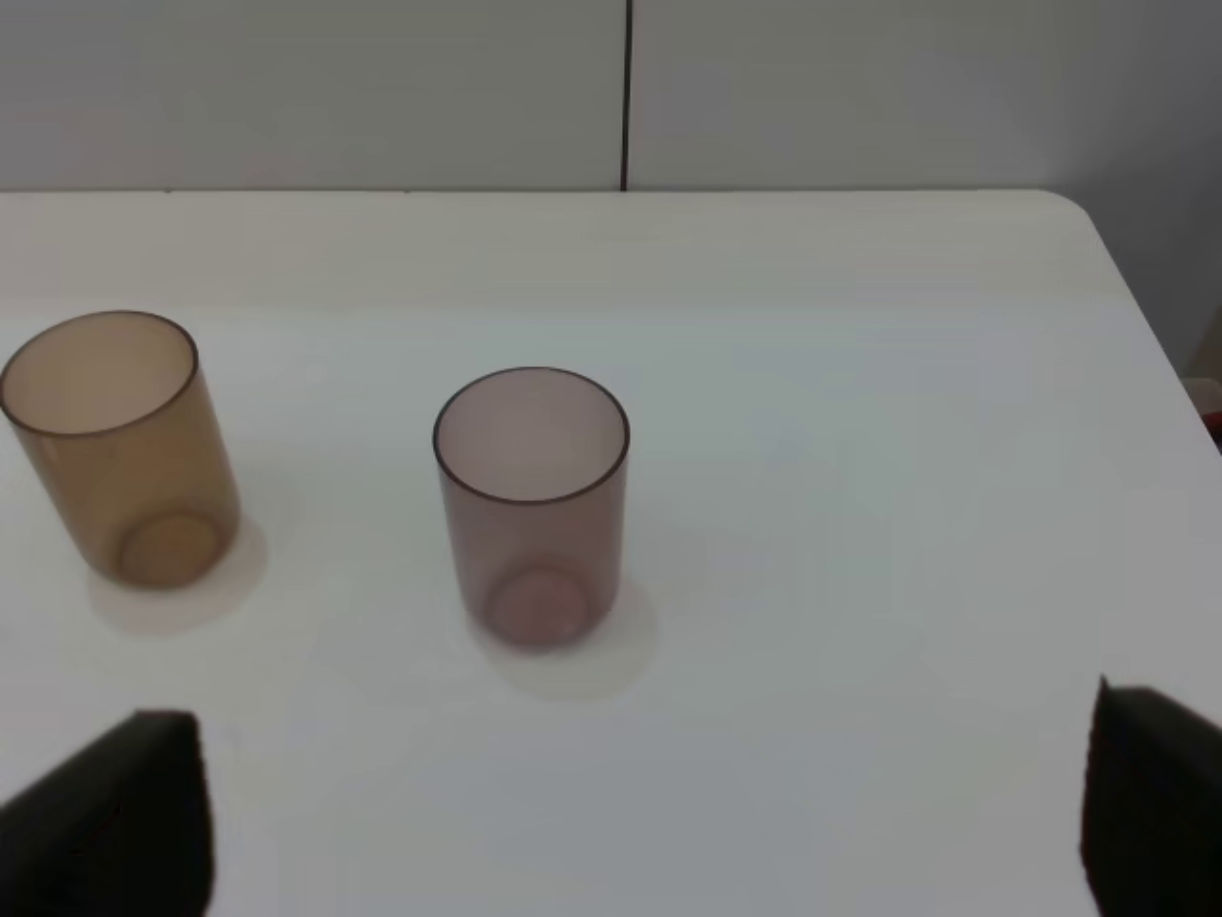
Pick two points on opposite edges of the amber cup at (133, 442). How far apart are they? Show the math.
Real span ≈ 10.6 cm
Edge pixels: (67, 322), (206, 573)
Span in the image = √((206 - 67)² + (573 - 322)²) = 287 px
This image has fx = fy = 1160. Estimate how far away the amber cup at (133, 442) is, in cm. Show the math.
Distance from the camera = focal length · real span / span in the image = 1160 · 10.6 / 287 = 42.8 cm
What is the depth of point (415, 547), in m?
0.477
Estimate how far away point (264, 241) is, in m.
0.620
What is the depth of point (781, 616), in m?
0.460
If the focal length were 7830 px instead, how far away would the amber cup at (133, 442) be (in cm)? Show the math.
Distance from the camera = focal length · real span / span in the image = 7830 · 10.6 / 287 = 289.2 cm
